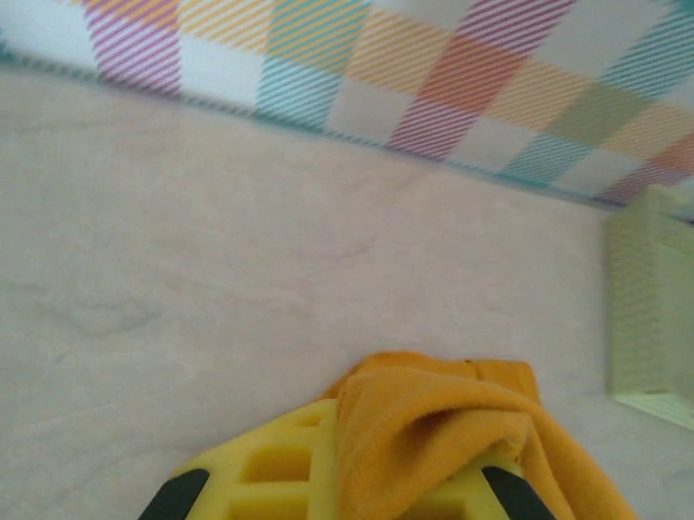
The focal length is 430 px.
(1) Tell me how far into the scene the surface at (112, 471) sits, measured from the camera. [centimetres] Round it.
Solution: That's 34 centimetres.
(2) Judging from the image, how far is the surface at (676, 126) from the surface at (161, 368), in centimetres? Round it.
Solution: It comes to 65 centimetres.
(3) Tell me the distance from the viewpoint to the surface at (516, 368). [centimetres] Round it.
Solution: That's 47 centimetres.
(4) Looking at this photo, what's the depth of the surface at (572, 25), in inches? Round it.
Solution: The camera is 16 inches from the surface at (572, 25).
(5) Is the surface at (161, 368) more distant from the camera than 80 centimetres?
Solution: nope
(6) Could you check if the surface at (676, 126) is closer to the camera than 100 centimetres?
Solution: yep
